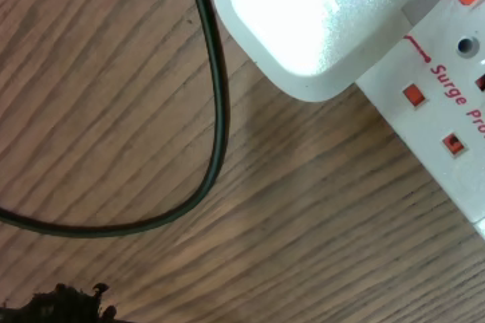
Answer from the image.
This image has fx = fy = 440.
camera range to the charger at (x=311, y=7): 11 centimetres.
